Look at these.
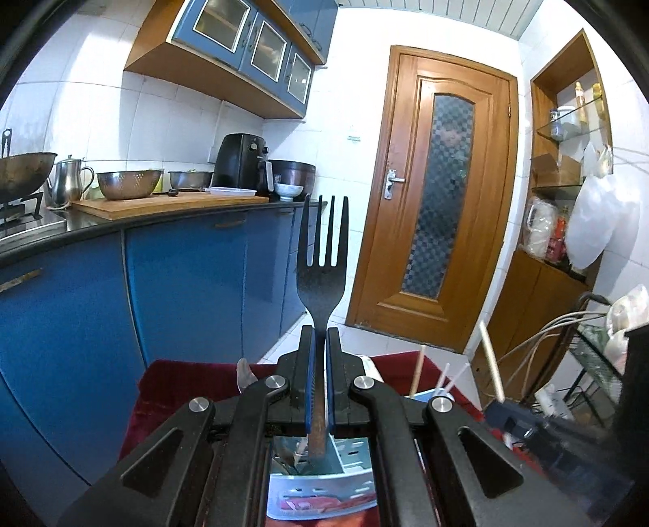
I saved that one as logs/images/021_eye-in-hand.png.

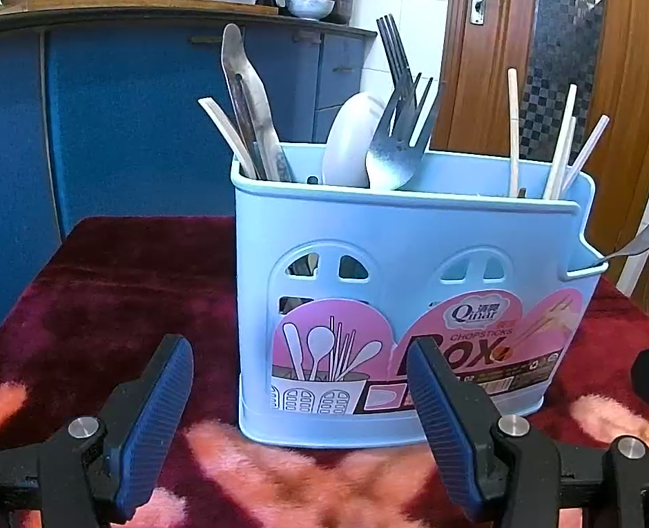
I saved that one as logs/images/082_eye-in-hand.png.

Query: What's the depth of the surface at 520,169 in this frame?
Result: 21.6 centimetres
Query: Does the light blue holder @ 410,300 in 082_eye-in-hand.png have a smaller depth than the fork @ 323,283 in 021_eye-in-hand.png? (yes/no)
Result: No
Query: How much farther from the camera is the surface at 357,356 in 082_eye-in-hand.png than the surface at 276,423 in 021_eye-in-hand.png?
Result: 11.4 centimetres
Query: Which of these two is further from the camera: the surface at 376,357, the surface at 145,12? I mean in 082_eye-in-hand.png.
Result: The surface at 145,12
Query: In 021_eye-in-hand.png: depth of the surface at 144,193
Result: 52.8 centimetres
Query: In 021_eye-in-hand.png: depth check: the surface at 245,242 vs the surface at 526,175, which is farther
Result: The surface at 526,175
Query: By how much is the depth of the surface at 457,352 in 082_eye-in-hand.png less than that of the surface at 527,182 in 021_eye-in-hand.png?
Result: 82.7 centimetres
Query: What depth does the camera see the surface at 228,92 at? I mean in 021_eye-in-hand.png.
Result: 93.5 centimetres
